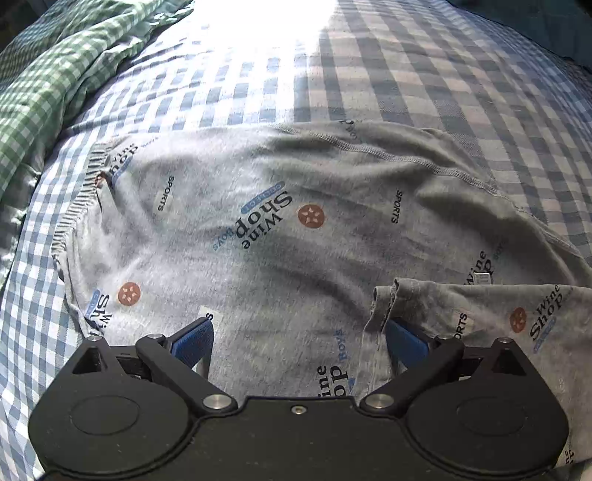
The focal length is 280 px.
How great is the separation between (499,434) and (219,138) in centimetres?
22.0

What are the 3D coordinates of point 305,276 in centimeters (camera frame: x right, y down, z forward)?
(0.4, 1.2, 15.9)

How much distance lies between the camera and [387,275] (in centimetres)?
16.4

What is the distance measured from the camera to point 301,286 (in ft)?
0.523

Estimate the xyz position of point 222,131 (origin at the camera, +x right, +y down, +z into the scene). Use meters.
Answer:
(-0.059, -0.095, 0.192)

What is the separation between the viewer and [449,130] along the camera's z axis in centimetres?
21.0

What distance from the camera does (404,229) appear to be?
0.558 feet

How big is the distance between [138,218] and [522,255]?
0.283m

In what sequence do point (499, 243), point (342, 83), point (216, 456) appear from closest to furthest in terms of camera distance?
point (216, 456) → point (499, 243) → point (342, 83)

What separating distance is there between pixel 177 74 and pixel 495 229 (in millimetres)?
377

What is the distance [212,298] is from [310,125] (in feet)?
0.475

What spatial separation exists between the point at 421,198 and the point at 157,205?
187 mm

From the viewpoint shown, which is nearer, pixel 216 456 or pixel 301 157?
pixel 216 456

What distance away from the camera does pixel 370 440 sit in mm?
48

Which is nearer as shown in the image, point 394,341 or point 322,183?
point 394,341

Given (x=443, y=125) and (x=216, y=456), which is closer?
(x=216, y=456)

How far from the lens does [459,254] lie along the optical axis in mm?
166

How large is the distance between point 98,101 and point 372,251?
0.411 m

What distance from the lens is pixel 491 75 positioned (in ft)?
0.823

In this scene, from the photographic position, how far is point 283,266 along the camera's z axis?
0.530ft

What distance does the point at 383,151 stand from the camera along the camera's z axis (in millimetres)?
187

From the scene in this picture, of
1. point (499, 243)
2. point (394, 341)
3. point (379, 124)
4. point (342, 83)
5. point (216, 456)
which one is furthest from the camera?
point (342, 83)

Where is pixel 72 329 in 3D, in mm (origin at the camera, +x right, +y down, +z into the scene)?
(-189, 62, 168)
